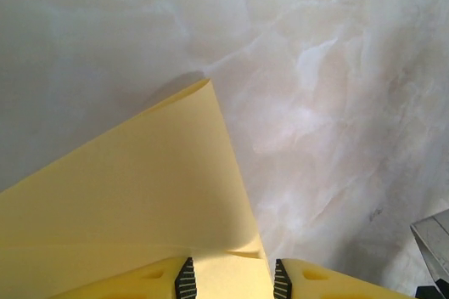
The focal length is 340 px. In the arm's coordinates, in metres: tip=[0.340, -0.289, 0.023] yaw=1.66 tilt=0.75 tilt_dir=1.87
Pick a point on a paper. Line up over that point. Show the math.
Paper: pixel (126, 191)
Spot straight below the gripper: (216, 261)
Offset right in the picture ≈ -0.024 m
Offset up in the picture ≈ 0.029 m
Picture right, in the arm's axes = (cos(yaw), sin(yaw)) = (cos(1.66), sin(1.66)) = (-0.089, 0.996)
Picture up, in the arm's axes = (-sin(yaw), cos(yaw)) = (-0.996, -0.089)
Move = offset right × picture right + offset up × picture up = -0.024 × (-0.089, 0.996) + 0.029 × (-0.996, -0.089) = (-0.027, -0.026) m
New position = tip + move = (0.340, -0.289) + (-0.027, -0.026) = (0.313, -0.315) m
Length of the move = √((-0.027)² + (-0.026)²) = 0.037 m
Lined up to begin with (within 0.02 m)? 0.037 ≥ 0.02, so no
